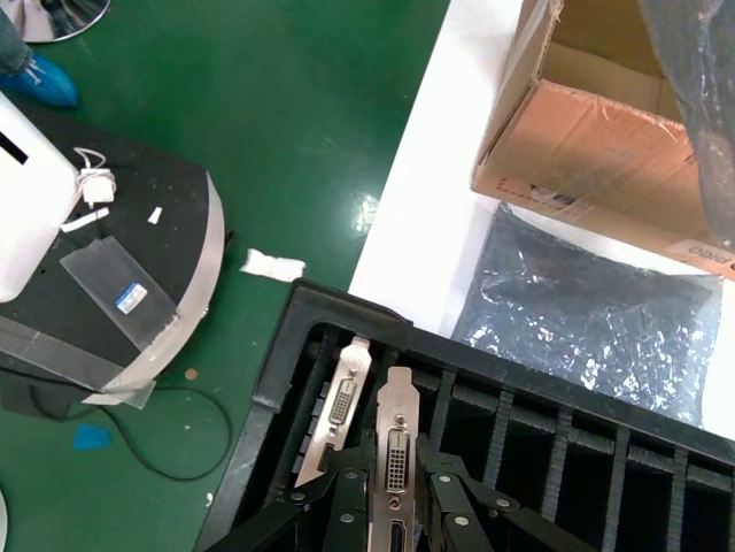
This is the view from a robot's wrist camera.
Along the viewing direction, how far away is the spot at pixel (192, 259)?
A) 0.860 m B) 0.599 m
A)

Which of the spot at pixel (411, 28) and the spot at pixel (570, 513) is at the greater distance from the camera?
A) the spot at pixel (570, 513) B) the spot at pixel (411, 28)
B)

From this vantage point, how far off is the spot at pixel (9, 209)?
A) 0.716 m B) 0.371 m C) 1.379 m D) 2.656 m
A)

